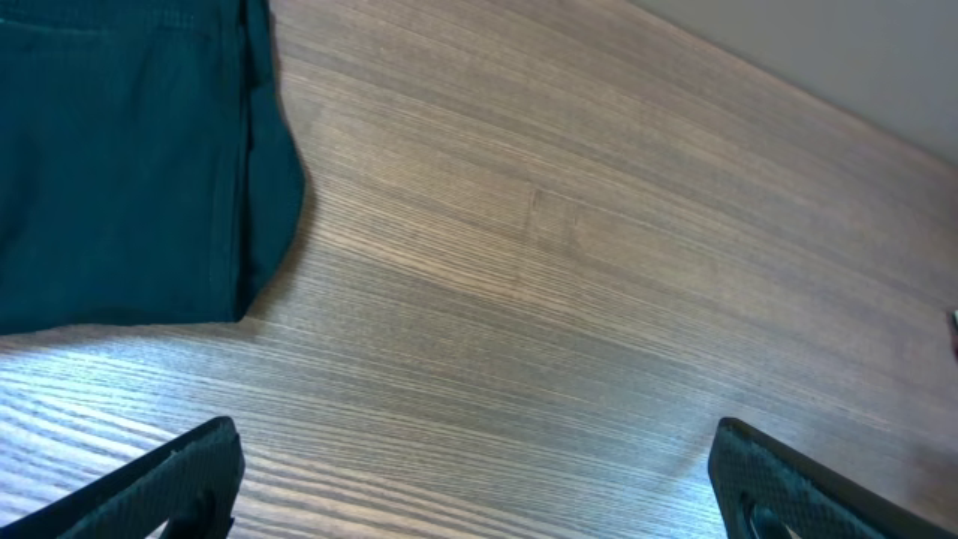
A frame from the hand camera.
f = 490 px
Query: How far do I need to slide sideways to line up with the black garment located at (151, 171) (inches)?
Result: Approximately 6.4 in left.
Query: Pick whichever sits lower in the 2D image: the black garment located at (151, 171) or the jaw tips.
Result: The jaw tips are lower in the 2D image.
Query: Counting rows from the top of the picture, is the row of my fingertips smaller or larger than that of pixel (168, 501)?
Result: The row number is smaller for the fingertips.
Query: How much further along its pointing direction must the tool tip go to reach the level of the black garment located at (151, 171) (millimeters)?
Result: Close to 164 mm.
